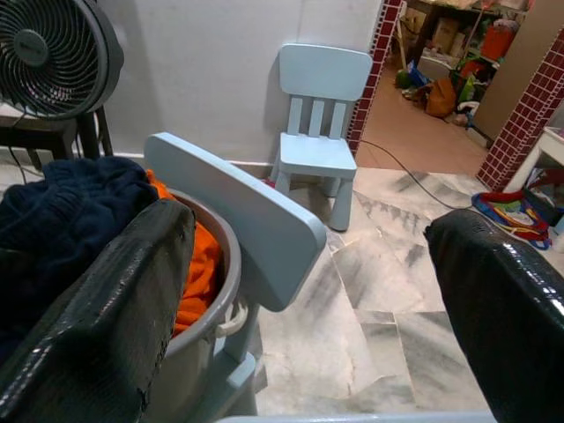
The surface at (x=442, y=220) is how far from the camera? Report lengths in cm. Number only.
9.9

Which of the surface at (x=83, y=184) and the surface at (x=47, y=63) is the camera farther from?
surface at (x=47, y=63)

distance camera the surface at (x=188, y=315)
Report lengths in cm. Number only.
45.3

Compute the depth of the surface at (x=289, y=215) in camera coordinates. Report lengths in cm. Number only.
49.4

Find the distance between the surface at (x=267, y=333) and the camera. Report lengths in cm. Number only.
110.2

